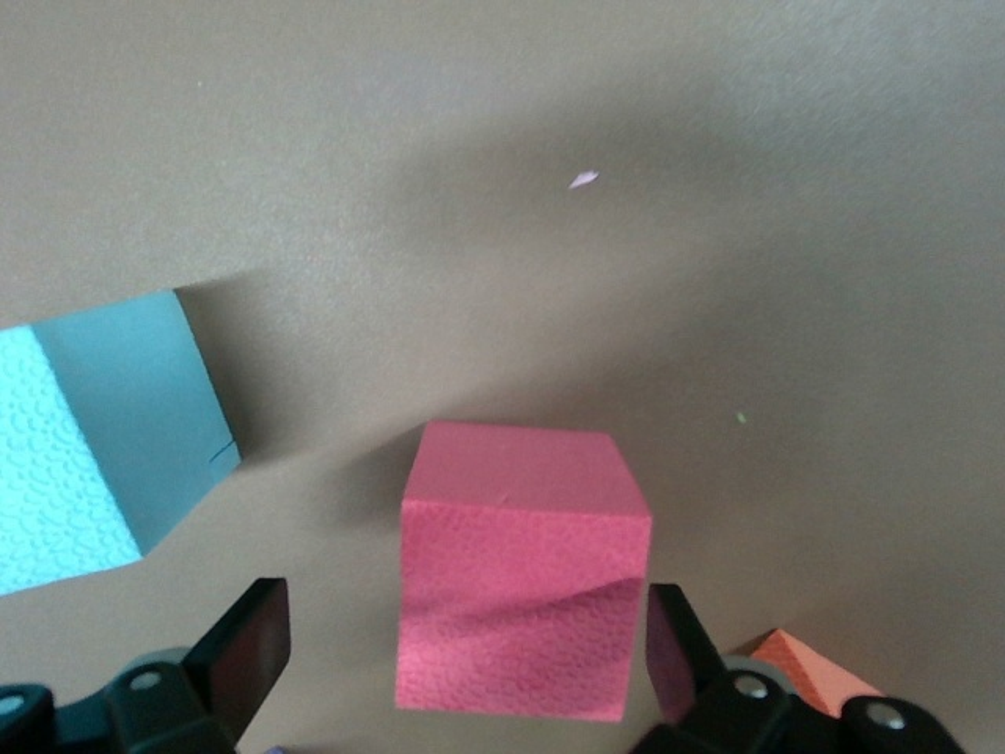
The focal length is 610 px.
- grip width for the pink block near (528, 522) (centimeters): 5.9
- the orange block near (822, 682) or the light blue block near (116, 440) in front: light blue block
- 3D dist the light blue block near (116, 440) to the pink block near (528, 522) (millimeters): 100
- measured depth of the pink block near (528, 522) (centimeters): 14.4
